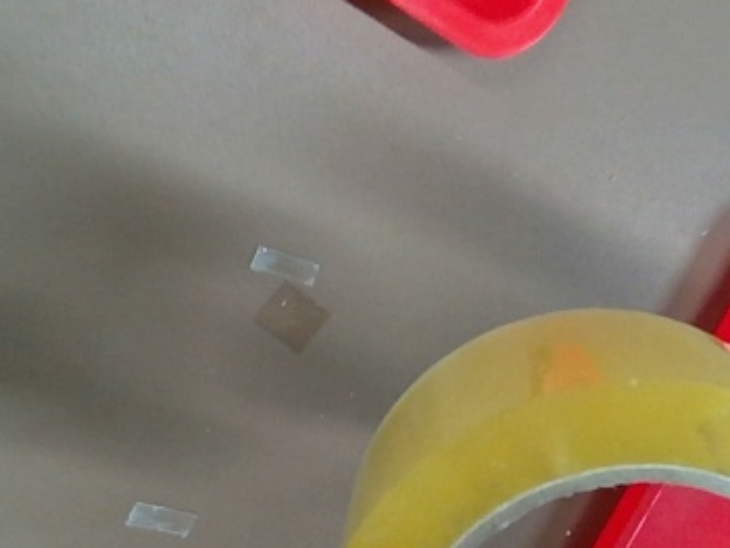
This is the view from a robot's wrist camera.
- depth to pixel (484, 248): 40.6 cm
- proximity winner pixel (562, 511) vs pixel (397, 84): pixel (397, 84)
- pixel (509, 242) vs pixel (78, 228) closest: pixel (78, 228)
- line length pixel (78, 228) to pixel (397, 84): 14.4 cm
